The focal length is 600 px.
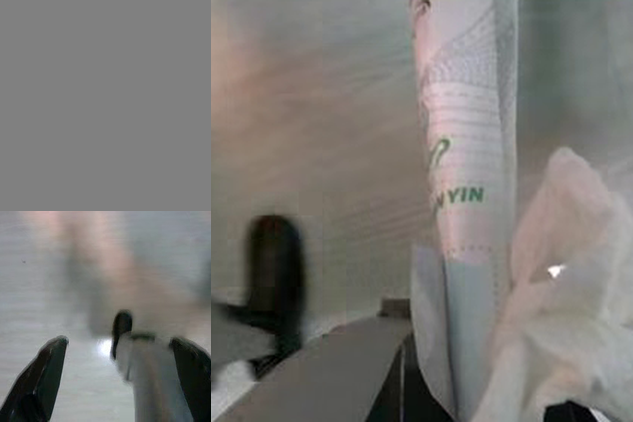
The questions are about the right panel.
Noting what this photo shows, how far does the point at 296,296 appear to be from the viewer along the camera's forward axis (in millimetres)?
660

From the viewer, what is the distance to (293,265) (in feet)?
2.157

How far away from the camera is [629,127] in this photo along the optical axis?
0.615 meters

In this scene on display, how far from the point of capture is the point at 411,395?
7.5 centimetres

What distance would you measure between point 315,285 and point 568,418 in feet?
1.968

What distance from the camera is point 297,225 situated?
2.166 feet

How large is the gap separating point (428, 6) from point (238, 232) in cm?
59.7

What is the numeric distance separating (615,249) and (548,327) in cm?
1.3

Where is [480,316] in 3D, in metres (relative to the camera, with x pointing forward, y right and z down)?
(0.082, 0.008, 0.014)

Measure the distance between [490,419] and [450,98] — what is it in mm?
60

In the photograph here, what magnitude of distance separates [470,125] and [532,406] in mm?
52

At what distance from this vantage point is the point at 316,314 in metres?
0.653

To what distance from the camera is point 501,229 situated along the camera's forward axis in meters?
0.092

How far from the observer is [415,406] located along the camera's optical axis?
0.241ft

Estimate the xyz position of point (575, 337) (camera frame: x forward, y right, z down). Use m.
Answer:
(0.072, 0.019, 0.015)

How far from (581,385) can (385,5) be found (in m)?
0.632

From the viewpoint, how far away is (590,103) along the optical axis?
0.621 meters

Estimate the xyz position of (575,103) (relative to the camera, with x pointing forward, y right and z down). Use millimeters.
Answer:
(623, 157, -109)
